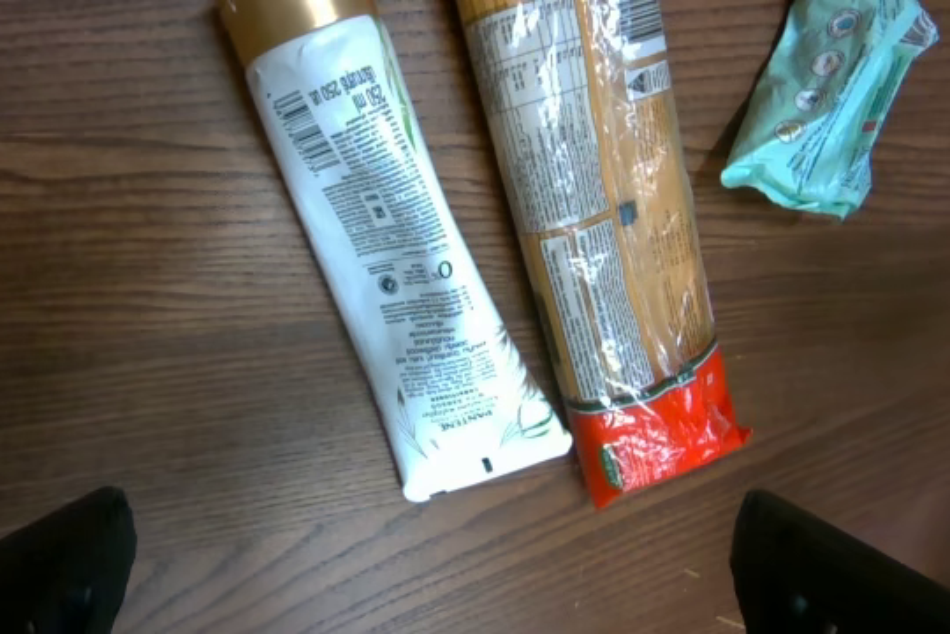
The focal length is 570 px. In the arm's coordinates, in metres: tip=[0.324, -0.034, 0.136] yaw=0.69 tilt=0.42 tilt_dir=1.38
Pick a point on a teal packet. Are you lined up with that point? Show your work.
Teal packet: at (854, 41)
Spot straight below the gripper: (303, 336)
Error right in the image: about 0.248 m
Error up in the image: about 0.130 m
Image right, in the arm's axes = (cos(yaw), sin(yaw)) = (cos(0.69), sin(0.69)) = (0.771, 0.637)
Image up, in the arm's axes = (-sin(yaw), cos(yaw)) = (-0.637, 0.771)
Move = error right * image right + error up * image up = 0.248 * (0.771, 0.637) + 0.130 * (-0.637, 0.771) = (0.108, 0.258) m
New position = tip + move = (0.324, -0.034) + (0.108, 0.258) = (0.432, 0.224) m
Length of the move = sqrt(0.108^2 + 0.258^2) = 0.280 m
Lined up (within 0.02 m)? 0.280 >= 0.02, so no
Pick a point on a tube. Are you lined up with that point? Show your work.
Tube: at (470, 421)
Spot straight below the gripper: (303, 336)
Error right in the image: about 0.059 m
Error up in the image: about -0.031 m
Image right, in the arm's axes = (cos(yaw), sin(yaw)) = (cos(0.69), sin(0.69)) = (0.771, 0.637)
Image up, in the arm's axes = (-sin(yaw), cos(yaw)) = (-0.637, 0.771)
Move = error right * image right + error up * image up = 0.059 * (0.771, 0.637) + (-0.031) * (-0.637, 0.771) = (0.065, 0.014) m
New position = tip + move = (0.324, -0.034) + (0.065, 0.014) = (0.389, -0.020) m
Length of the move = sqrt(0.065^2 + 0.014^2) = 0.066 m
Lined up (within 0.02 m)? 0.066 >= 0.02, so no
